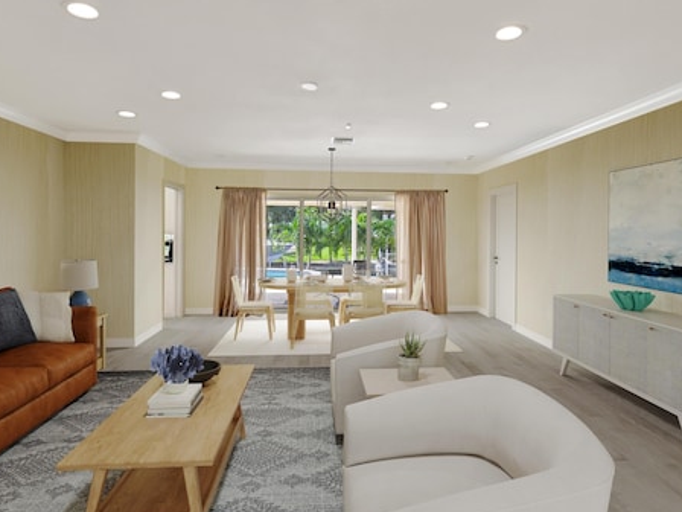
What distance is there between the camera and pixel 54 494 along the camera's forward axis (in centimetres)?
255

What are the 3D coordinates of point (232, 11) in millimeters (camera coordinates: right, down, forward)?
(-561, -1268, 2418)

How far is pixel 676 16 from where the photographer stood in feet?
7.66

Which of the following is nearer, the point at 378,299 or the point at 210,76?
the point at 210,76

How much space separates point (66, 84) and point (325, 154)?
12.0 ft

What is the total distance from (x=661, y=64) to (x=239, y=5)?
2701 mm

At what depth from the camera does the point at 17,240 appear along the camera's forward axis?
15.4 ft

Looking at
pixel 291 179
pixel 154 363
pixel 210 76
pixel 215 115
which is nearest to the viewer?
pixel 154 363

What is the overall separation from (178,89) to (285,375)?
2.71 meters

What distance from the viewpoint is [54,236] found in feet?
17.4

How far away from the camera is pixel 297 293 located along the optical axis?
570 cm

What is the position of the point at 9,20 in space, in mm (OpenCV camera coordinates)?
(-1797, -1282, 2577)

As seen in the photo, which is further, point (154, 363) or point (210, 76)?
point (210, 76)

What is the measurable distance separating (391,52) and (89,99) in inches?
109

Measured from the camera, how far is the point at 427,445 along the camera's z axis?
2.00 meters

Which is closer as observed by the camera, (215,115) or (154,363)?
(154,363)

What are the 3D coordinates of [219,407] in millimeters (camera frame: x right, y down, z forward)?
(-639, 801, 2547)

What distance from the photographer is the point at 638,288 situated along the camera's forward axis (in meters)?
4.01

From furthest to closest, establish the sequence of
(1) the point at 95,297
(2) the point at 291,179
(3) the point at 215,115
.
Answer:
(2) the point at 291,179, (1) the point at 95,297, (3) the point at 215,115

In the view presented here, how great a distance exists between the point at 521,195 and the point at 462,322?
81.2 inches

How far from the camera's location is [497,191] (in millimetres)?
7164

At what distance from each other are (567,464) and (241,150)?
19.4 feet

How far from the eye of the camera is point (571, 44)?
2728mm
